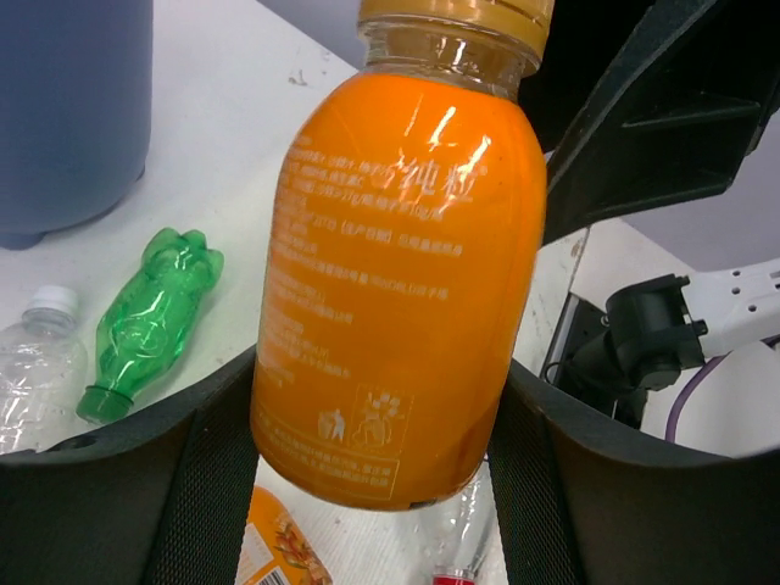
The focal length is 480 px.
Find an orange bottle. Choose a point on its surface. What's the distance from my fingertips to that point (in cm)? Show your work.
Where the fingertips would meet: pixel (371, 374), depth ~ 14.8 cm
Orange bottle: pixel (412, 188), depth ~ 8.4 cm
Forward = object depth - fingertip depth = 8.4 - 14.8 = -6.4 cm
Right of the fingertips ~ 1.1 cm
Down from the fingertips ~ -4.4 cm
Total distance = sqrt(forward**2 + right**2 + down**2) = sqrt((-6.4)**2 + 1.1**2 + (-4.4)**2) = 7.8 cm
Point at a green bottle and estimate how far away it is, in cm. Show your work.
Position in the image: (144, 329)
Edges: (89, 421), (204, 235)
Size in the image = sqrt((204 - 89)**2 + (421 - 235)**2) = 219 px
True size ~ 16.2 cm
Depth = focal length * true size / size in the image = 480 * 16.2 / 219 = 35.5 cm
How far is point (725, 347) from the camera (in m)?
0.387
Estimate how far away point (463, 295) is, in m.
0.089
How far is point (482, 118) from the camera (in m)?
0.088
